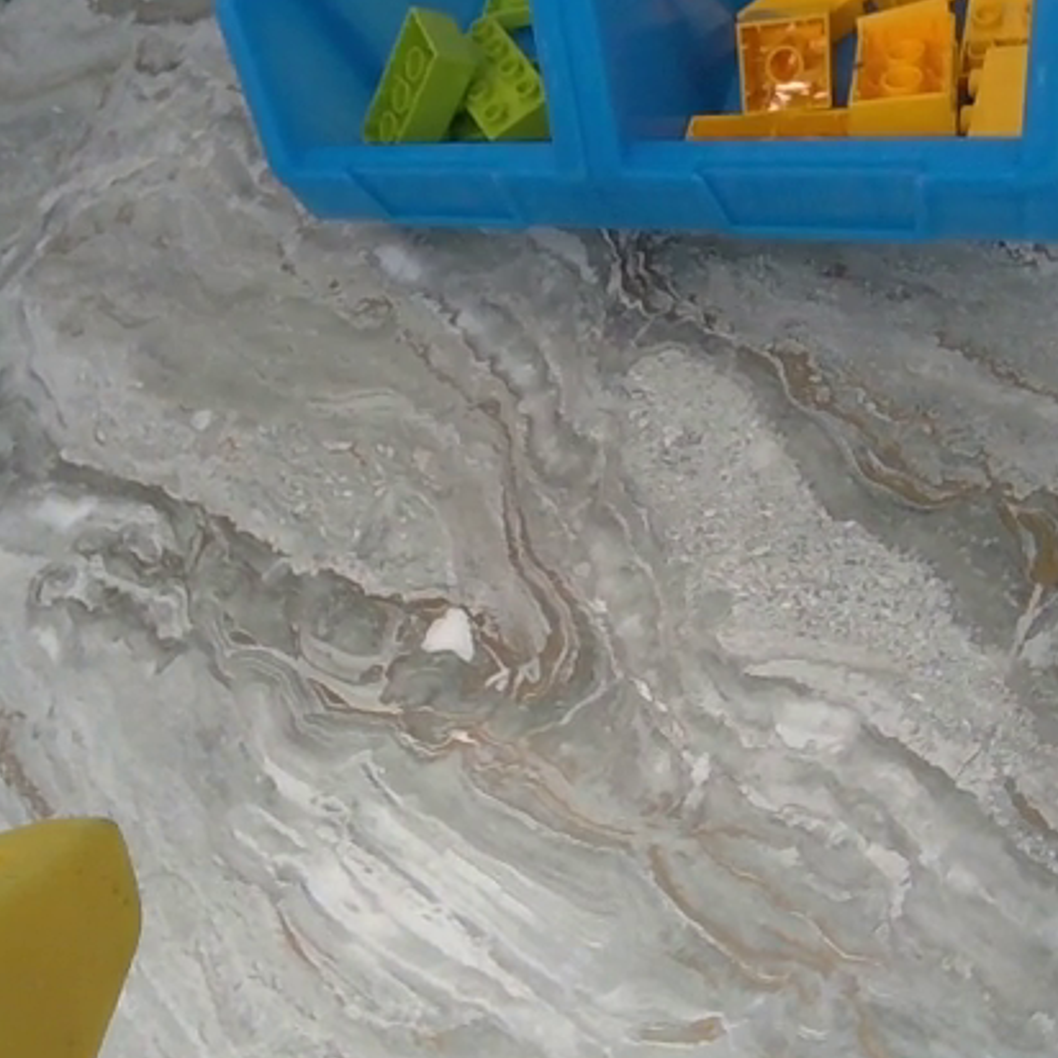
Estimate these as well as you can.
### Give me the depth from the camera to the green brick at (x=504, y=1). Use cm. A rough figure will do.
Close to 46 cm.

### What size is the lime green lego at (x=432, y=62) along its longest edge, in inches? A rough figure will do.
Roughly 2 in at its longest.

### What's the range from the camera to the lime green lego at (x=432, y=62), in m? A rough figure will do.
The depth is 0.39 m.

